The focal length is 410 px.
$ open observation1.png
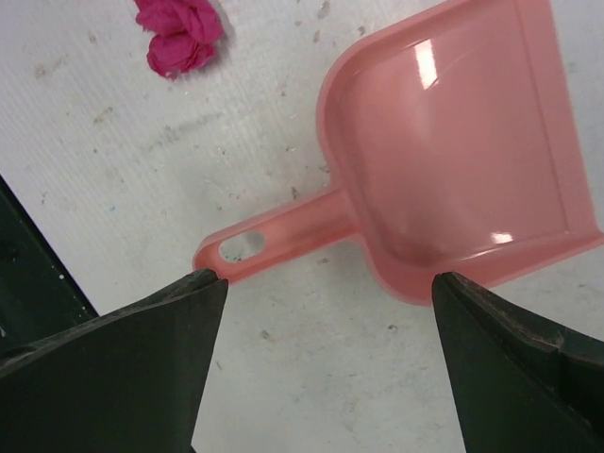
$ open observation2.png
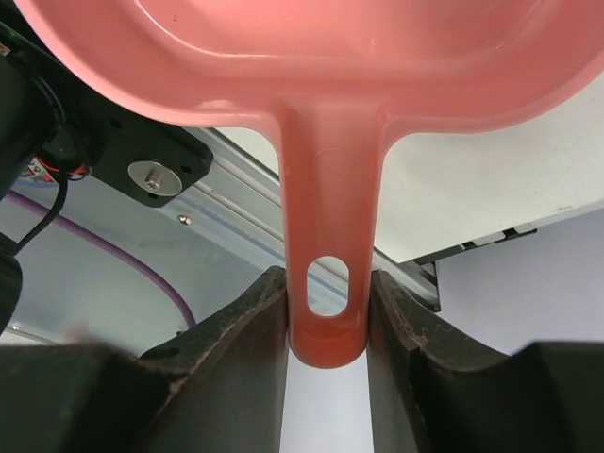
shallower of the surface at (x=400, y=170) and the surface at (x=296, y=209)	surface at (x=296, y=209)
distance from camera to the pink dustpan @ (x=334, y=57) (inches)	4.4
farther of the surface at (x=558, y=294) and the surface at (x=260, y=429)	surface at (x=558, y=294)
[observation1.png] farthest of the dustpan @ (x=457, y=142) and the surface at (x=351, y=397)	surface at (x=351, y=397)
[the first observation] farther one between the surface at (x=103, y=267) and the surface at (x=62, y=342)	surface at (x=103, y=267)
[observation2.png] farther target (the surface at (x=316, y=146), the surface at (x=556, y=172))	surface at (x=556, y=172)
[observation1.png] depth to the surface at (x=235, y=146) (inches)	9.0
